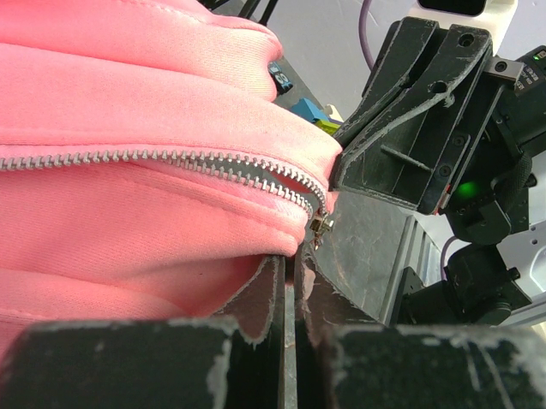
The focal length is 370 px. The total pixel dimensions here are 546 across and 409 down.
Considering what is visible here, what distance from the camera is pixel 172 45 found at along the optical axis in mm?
135

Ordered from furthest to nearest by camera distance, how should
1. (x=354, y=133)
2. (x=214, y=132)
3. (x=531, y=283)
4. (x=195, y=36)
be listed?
1. (x=531, y=283)
2. (x=354, y=133)
3. (x=195, y=36)
4. (x=214, y=132)

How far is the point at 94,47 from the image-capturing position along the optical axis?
0.128 meters

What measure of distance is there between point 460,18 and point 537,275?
0.972 ft

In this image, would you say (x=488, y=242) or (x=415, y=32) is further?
(x=488, y=242)

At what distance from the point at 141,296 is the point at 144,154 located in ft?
0.160

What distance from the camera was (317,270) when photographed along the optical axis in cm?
11.2

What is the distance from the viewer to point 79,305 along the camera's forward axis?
0.389 ft

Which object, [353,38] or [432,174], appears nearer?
[432,174]

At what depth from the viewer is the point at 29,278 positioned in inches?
4.69

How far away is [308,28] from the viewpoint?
69.6cm

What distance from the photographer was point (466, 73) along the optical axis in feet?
0.580

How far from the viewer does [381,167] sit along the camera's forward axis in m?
0.181

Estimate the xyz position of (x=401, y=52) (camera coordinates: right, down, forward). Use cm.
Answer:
(7.0, -8.2, 19.6)

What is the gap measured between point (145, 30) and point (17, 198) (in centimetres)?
6.9

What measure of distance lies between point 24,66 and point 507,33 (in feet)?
2.246

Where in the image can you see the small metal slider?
[321, 225]

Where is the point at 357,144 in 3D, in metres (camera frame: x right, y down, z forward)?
(0.036, -0.026, 0.156)
